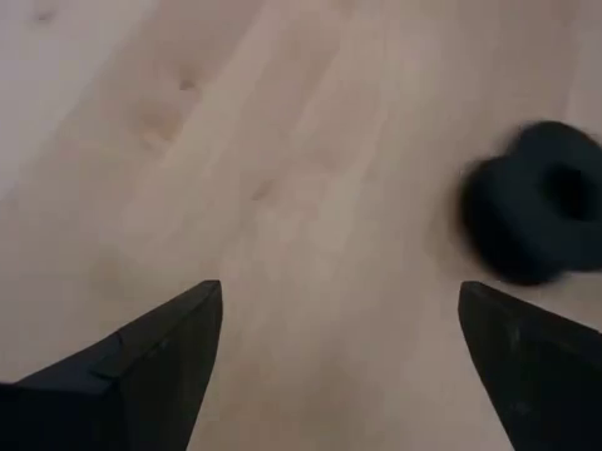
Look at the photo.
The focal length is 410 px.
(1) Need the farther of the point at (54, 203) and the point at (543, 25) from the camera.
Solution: The point at (543, 25) is farther.
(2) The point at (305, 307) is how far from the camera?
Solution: The point at (305, 307) sits about 15.8 cm away.
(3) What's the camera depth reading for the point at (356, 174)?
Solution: Approximately 18.1 cm.
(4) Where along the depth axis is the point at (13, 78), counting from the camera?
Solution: The depth is 16.7 cm.
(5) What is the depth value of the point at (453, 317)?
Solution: I'd say 16.8 cm.
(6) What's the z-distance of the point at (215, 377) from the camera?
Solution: Its depth is about 14.5 cm.
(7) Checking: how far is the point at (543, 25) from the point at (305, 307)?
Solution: I get 21.6 cm.
